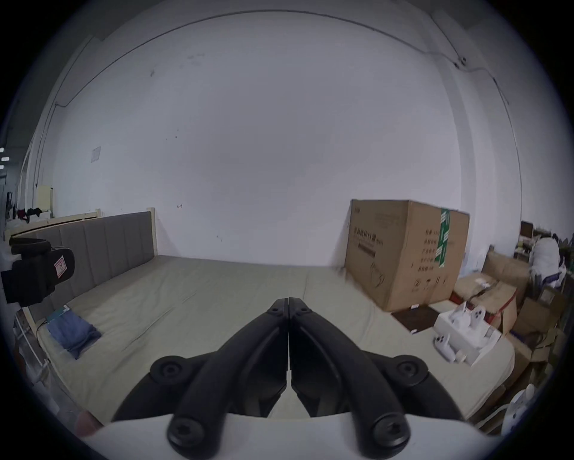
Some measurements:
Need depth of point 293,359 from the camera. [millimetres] About 81 mm
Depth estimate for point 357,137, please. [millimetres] About 1061 mm
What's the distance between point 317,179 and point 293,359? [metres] About 1.136 m
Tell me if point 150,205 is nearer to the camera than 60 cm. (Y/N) N
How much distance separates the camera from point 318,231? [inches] About 46.2 in
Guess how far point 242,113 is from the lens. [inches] About 39.6 in
